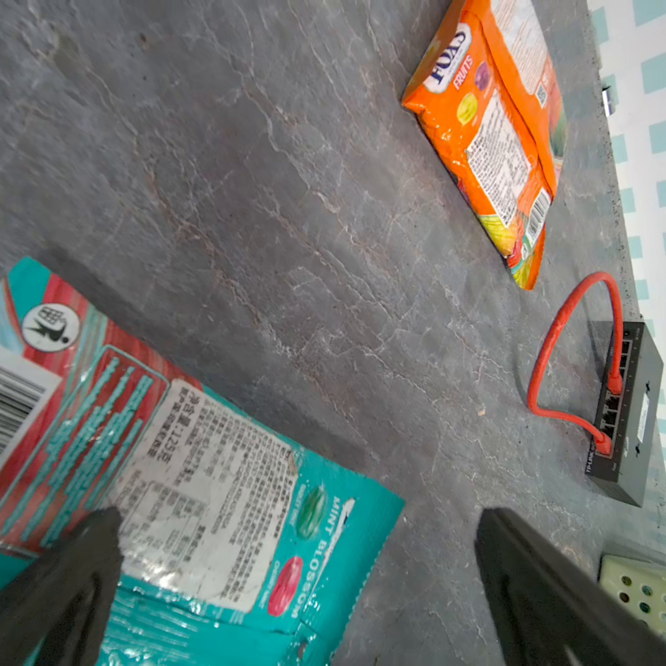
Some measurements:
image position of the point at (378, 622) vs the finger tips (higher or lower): Lower.
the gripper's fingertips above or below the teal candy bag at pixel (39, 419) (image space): Below.
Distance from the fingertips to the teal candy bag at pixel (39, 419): 2.6 in.
